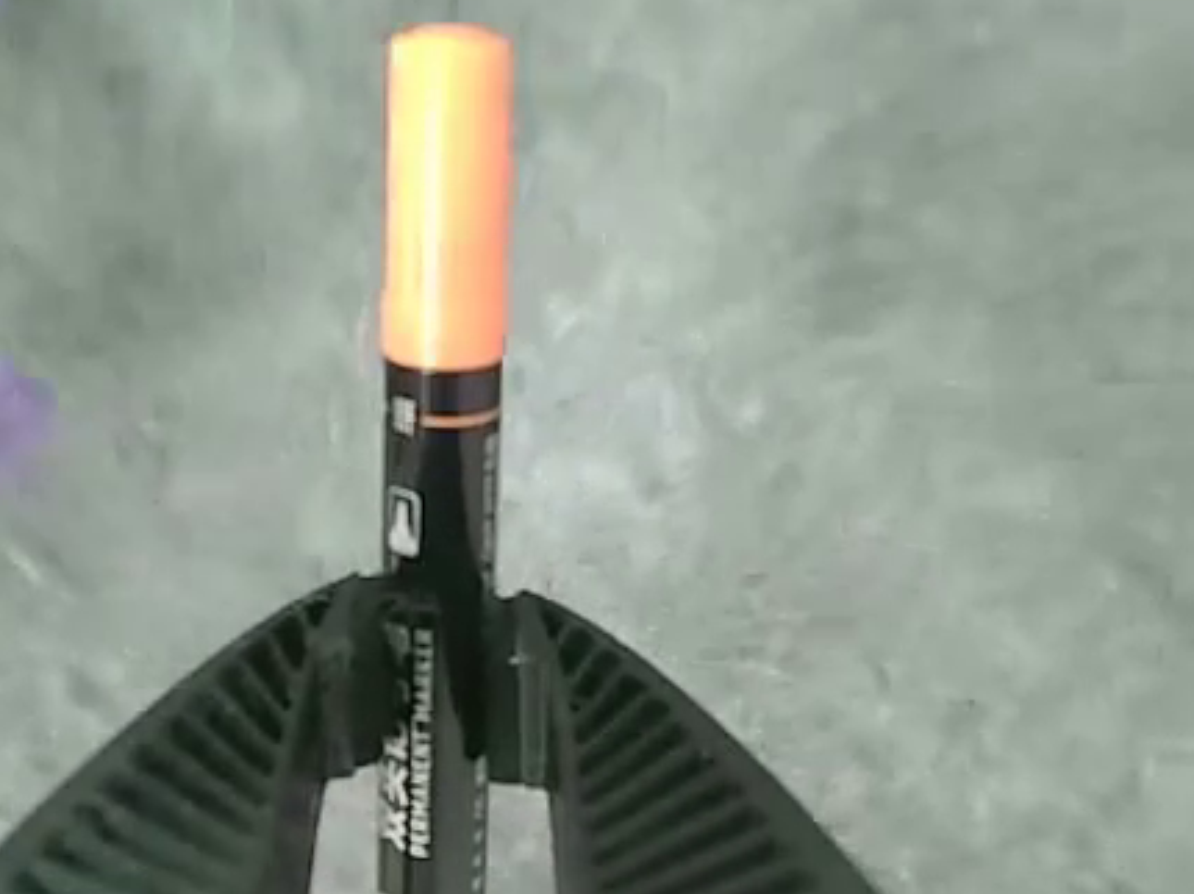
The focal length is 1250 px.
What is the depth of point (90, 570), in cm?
23.0
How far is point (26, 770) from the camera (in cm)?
24.0
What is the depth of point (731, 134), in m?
0.212
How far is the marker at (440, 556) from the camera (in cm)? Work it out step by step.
Physical size ≈ 1.1 cm
Opposite edges: (384, 555), (493, 558)
Size in pixels = √((493 − 384)² + (558 − 555)²) = 109 px
Distance = focal length × physical size ÷ size in pixels = 1250 × 1.1 ÷ 109 = 12.6 cm
